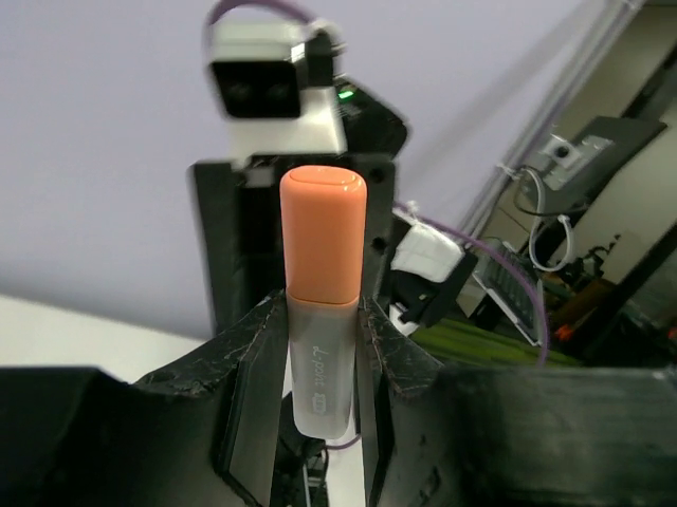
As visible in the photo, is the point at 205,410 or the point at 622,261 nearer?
the point at 205,410

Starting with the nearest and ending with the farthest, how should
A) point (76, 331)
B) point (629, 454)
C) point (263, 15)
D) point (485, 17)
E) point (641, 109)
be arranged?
point (629, 454) → point (263, 15) → point (485, 17) → point (76, 331) → point (641, 109)

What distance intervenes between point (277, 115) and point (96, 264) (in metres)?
0.681

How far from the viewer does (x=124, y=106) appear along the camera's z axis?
24.57 inches

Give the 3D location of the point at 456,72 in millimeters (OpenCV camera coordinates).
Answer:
(191, -300, 669)

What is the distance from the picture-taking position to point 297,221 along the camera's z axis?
0.119m

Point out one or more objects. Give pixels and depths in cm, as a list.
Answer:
- barrel [321, 359]: 14.8 cm

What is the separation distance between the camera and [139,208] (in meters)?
0.708

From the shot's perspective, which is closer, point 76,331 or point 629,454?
point 629,454

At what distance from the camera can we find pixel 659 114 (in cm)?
269.7

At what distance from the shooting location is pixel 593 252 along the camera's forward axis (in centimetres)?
379.6

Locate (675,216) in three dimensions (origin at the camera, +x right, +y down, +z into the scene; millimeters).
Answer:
(2743, -337, 3345)

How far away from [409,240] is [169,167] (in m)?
0.458

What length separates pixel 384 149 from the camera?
28.6 centimetres

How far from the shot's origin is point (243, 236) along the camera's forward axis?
19.8 centimetres

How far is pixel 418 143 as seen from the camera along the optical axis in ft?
2.354

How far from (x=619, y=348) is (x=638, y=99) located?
2.020m

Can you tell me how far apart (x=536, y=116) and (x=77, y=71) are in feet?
2.429
